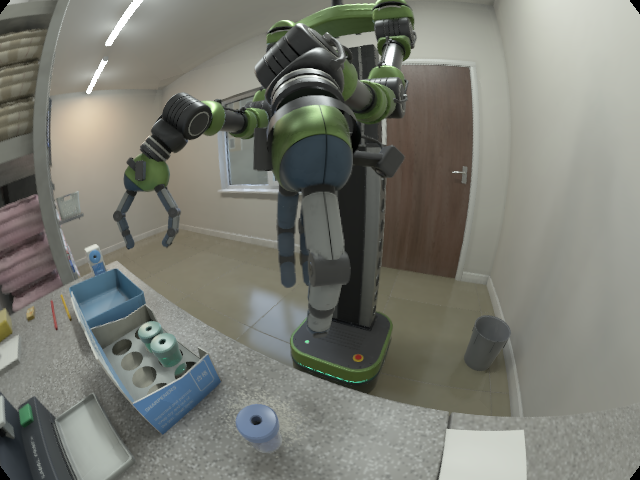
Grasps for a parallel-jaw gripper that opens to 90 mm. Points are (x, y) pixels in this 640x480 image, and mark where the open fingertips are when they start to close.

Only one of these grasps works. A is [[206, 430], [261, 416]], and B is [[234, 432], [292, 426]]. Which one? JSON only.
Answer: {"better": "B", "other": "finger_hits_object"}

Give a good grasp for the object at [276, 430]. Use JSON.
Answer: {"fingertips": [[234, 444], [290, 422]]}

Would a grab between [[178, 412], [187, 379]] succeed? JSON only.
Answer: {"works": false, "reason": "finger_hits_object"}

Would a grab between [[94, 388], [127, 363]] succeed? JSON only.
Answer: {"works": true}

